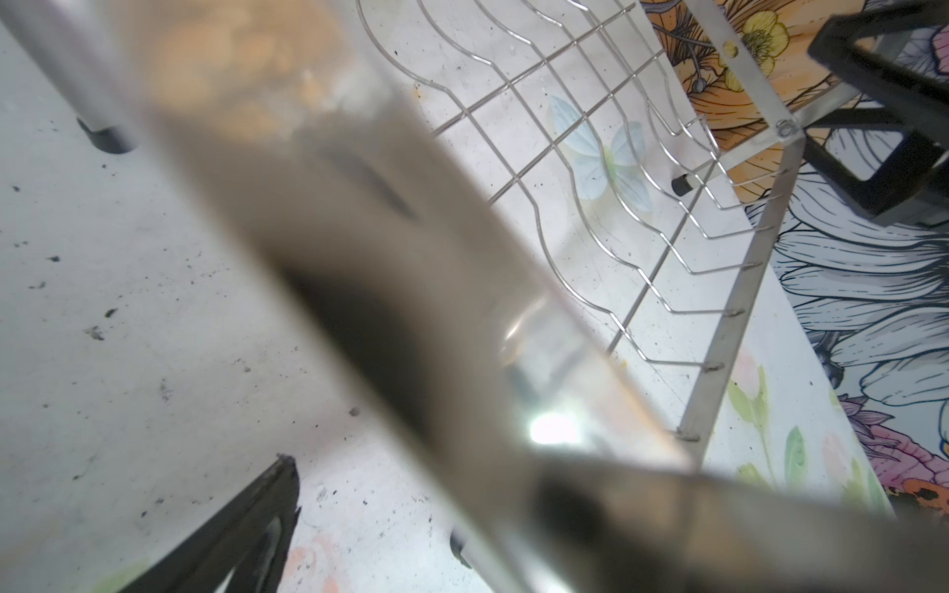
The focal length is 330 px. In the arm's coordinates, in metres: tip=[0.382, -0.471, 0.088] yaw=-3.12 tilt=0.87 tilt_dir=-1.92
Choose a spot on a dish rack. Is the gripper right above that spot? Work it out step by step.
Dish rack: pixel (525, 79)
Going straight down, the gripper lands at: (400, 450)
Gap right in the image ≈ 0.079 m
Gap up in the image ≈ 0.232 m
Image right, in the arm's axes = (cos(yaw), sin(yaw)) = (cos(-3.12), sin(-3.12)) = (-1.000, -0.022)
Image up, in the arm's axes = (-sin(yaw), cos(yaw)) = (0.022, -1.000)
Move = gap right · image right + gap up · image up = 0.079 · (-1.000, -0.022) + 0.232 · (0.022, -1.000) = (-0.074, -0.234) m
Target = tip + move = (0.382, -0.471) + (-0.074, -0.234) = (0.308, -0.705) m
Distance to move = √((-0.074)² + (-0.234)²) = 0.245 m
Lined up (within 0.02 m)? 0.245 ≥ 0.02, so no
